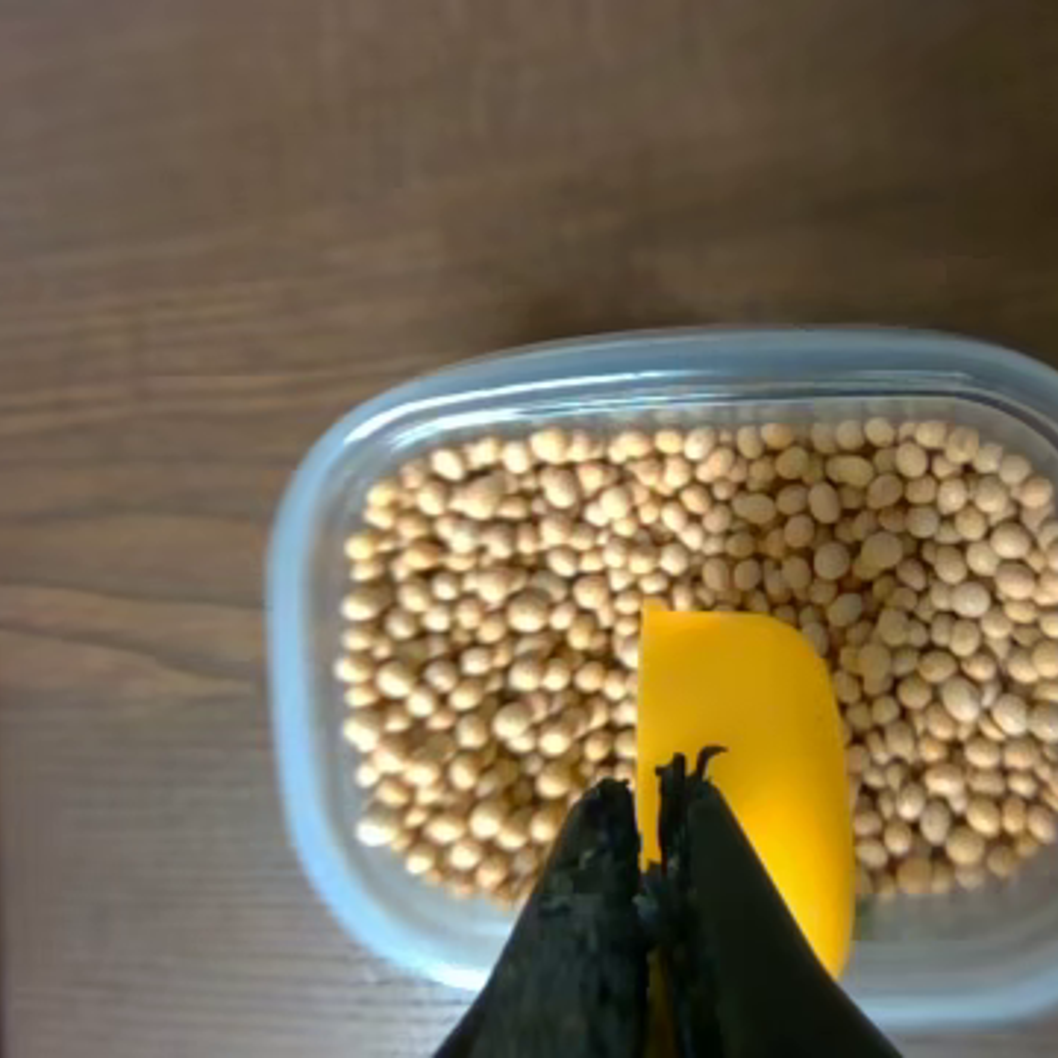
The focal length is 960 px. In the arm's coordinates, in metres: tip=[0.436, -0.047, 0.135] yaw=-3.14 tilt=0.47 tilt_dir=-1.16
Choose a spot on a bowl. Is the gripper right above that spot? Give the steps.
Bowl: pixel (983, 956)
Spot straight below the gripper: (733, 664)
Offset right in the image ≈ 0.049 m
Offset up in the image ≈ -0.039 m
Image right, in the arm's axes = (cos(yaw), sin(yaw)) = (cos(-3.14), sin(-3.14)) = (-1.000, -0.002)
Image up, in the arm's axes = (-sin(yaw), cos(yaw)) = (0.002, -1.000)
Move = offset right · image right + offset up · image up = 0.049 · (-1.000, -0.002) + (-0.039) · (0.002, -1.000) = (-0.049, 0.039) m
Target = tip + move = (0.436, -0.047) + (-0.049, 0.039) = (0.387, -0.008) m
Distance to move = √((-0.049)² + 0.039²) = 0.063 m
Lined up (within 0.02 m)? 0.063 ≥ 0.02, so no
